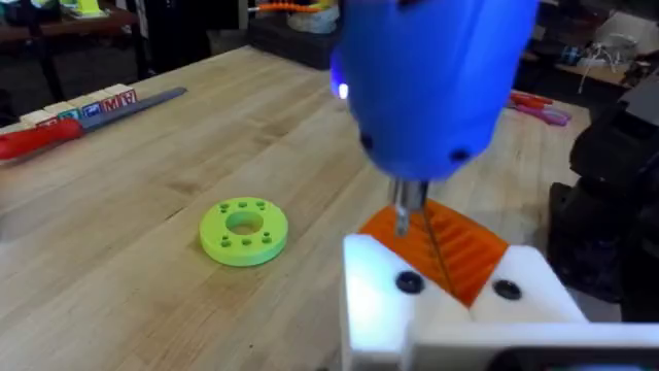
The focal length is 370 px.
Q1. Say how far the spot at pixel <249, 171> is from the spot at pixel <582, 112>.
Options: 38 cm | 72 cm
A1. 72 cm

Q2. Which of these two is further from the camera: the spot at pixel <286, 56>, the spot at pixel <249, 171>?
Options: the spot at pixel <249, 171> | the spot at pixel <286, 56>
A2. the spot at pixel <286, 56>

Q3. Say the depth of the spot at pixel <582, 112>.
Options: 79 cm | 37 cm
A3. 79 cm

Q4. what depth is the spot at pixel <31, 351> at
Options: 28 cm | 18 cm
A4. 28 cm

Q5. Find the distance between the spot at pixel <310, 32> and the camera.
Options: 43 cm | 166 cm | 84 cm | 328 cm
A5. 84 cm

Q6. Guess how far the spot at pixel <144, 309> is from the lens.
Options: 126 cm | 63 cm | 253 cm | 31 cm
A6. 31 cm

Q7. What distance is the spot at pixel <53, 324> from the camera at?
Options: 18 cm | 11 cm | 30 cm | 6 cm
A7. 30 cm

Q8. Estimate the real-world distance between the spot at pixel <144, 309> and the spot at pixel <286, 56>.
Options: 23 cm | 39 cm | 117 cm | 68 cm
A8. 68 cm

